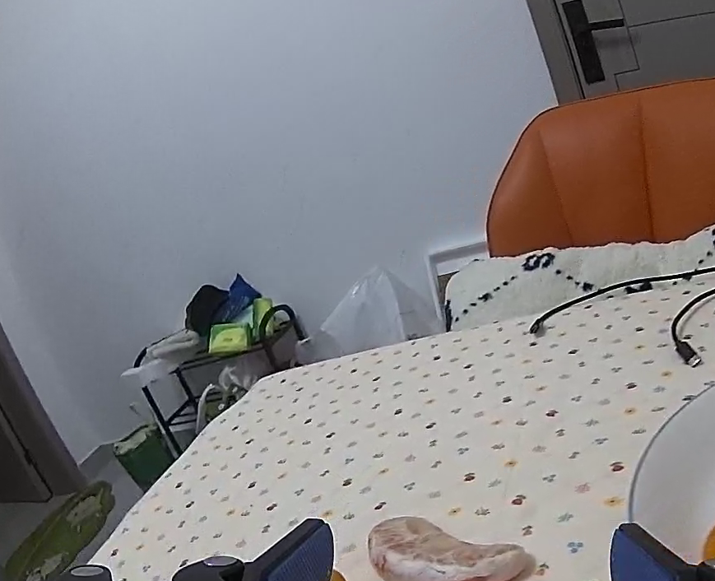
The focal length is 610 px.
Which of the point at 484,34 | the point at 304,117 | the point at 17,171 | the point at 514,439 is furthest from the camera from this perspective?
the point at 17,171

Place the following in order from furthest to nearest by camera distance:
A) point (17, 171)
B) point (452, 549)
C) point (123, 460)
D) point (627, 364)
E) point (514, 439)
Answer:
point (17, 171) → point (123, 460) → point (627, 364) → point (514, 439) → point (452, 549)

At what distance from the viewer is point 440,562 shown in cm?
25.5

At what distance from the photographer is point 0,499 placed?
287.8 cm

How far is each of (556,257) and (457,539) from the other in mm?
610

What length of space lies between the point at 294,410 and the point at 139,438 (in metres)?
1.84

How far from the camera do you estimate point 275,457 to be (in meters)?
0.47

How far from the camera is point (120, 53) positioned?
1967 millimetres

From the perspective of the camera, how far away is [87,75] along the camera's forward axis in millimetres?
2041

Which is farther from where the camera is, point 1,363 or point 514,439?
point 1,363

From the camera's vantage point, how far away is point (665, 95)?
2.614ft

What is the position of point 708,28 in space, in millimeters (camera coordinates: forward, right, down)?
(1329, 874, -735)

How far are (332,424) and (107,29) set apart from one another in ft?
6.63

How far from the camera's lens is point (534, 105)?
5.221 feet

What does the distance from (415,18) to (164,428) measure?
1613 millimetres

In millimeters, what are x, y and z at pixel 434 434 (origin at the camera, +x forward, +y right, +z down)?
(408, 51, 97)

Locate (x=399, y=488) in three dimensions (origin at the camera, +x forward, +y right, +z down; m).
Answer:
(0.359, 0.024, 0.119)

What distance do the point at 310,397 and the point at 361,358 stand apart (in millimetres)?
75

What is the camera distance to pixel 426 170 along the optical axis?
5.777 ft

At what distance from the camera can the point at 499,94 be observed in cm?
161.3

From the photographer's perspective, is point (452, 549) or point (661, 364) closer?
point (452, 549)

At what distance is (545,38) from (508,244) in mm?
893

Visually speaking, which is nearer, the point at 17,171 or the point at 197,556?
the point at 197,556
